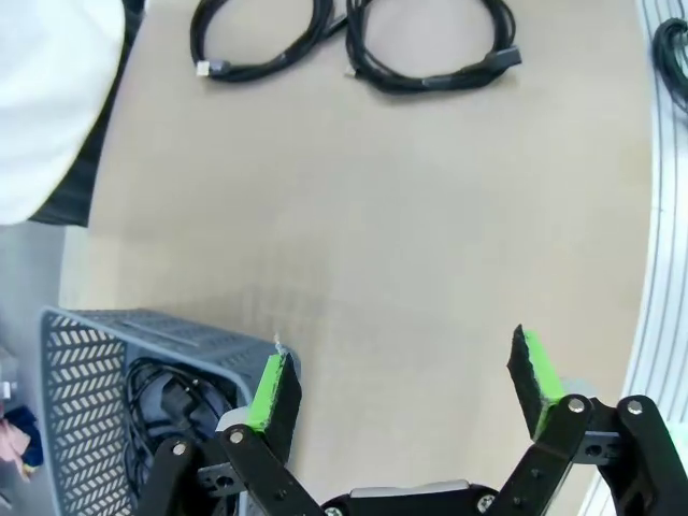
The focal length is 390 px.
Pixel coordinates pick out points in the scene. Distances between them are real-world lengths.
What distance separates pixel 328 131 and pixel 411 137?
75mm

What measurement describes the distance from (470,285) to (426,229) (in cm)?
6.0

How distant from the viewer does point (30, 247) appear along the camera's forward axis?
1.568 meters

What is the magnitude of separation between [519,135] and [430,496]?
1.041ft

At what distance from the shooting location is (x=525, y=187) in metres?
0.309

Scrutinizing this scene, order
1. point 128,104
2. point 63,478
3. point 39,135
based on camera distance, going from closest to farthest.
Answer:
1. point 63,478
2. point 39,135
3. point 128,104

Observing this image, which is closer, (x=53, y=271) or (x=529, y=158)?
(x=529, y=158)

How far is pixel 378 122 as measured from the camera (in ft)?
1.093

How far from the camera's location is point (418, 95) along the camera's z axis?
0.327 m

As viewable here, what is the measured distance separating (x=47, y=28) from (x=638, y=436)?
534 mm

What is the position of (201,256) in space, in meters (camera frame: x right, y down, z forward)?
(-0.141, -0.008, 0.365)

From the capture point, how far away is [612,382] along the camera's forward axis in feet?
0.948

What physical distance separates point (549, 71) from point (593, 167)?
0.328 feet

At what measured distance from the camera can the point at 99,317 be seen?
27.3 cm

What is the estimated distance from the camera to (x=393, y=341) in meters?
0.328

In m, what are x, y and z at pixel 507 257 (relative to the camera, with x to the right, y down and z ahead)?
(0.137, -0.006, 0.311)

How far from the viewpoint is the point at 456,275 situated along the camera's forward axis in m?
0.319

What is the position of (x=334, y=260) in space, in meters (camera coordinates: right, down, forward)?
(-0.009, -0.003, 0.339)

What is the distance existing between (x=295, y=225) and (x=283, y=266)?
1.50 inches

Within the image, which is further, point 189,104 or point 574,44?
point 189,104

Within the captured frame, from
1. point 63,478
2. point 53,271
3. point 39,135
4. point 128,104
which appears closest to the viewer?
point 63,478

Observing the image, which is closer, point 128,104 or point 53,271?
point 128,104

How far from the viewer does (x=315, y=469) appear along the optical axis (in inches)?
13.35
